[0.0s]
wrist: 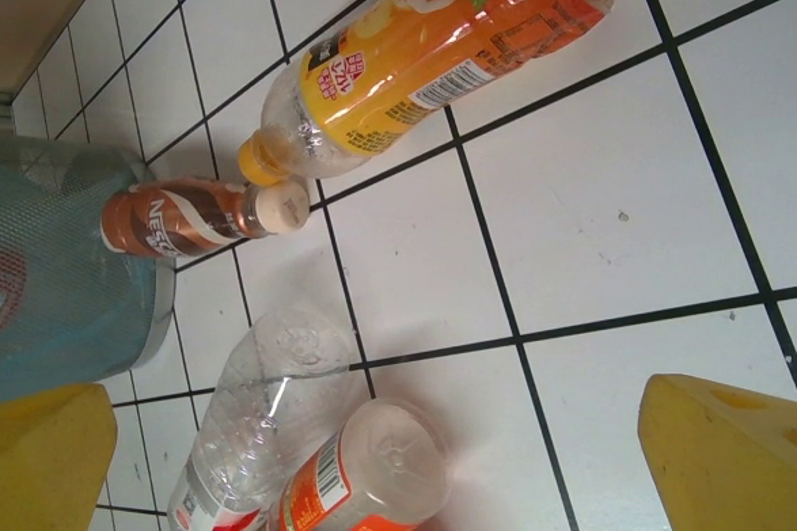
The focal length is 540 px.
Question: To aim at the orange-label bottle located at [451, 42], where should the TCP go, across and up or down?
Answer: 1.2 inches right and 1.5 inches up

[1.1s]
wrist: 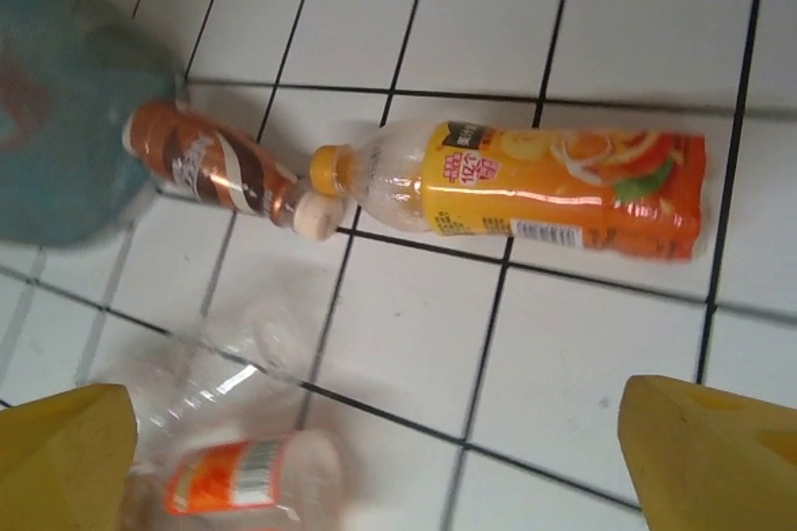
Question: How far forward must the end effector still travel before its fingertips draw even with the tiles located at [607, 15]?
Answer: 10.5 inches

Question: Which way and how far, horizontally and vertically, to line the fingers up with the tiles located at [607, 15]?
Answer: 5.6 inches right and 1.4 inches up

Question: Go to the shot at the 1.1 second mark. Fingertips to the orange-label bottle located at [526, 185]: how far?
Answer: 7.0 inches

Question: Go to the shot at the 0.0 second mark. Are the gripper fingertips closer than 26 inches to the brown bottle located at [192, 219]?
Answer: yep

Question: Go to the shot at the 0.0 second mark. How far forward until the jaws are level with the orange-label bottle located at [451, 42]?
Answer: 5.7 inches

